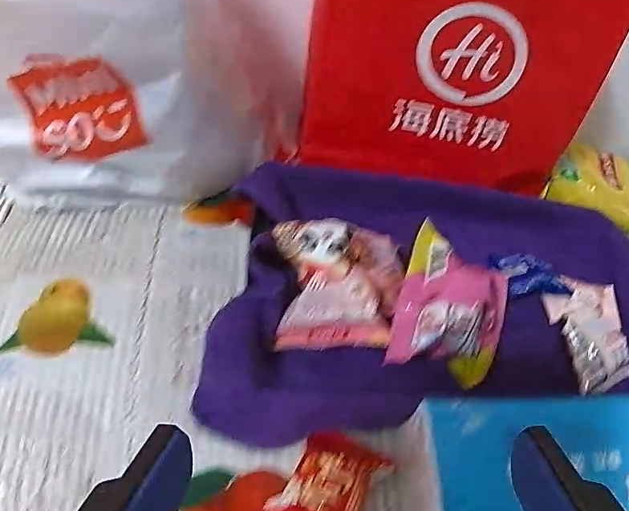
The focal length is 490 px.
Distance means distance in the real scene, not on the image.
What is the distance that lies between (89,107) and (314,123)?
172mm

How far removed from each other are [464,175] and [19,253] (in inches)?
14.80

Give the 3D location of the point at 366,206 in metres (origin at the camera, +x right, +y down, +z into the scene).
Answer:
(0.043, -0.041, 0.412)

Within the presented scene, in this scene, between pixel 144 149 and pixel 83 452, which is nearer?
pixel 83 452

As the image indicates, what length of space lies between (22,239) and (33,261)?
31 mm

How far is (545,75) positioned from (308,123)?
0.192m

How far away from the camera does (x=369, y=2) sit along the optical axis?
0.306 m

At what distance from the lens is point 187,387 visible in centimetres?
29.1

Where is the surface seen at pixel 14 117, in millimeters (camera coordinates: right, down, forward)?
(-223, -106, 307)

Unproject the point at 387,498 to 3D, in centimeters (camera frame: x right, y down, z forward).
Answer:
(4.1, 14.0, 25.7)

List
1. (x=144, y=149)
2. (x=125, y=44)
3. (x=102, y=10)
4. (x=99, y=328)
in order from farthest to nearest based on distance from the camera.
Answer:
(x=144, y=149)
(x=99, y=328)
(x=125, y=44)
(x=102, y=10)

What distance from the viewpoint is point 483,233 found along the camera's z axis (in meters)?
0.421

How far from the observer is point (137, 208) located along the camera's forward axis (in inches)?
15.48

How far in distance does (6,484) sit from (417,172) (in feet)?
1.263

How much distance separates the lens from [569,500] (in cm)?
7.4

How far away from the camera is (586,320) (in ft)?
1.108

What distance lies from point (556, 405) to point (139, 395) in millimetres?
248

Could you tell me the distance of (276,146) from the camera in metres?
0.431

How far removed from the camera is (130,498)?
0.079 metres

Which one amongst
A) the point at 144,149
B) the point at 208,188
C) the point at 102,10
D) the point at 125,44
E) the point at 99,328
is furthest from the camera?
the point at 208,188

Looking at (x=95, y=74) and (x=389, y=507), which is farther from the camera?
(x=95, y=74)

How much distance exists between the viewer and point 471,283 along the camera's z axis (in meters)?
0.292

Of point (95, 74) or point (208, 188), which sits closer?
point (95, 74)
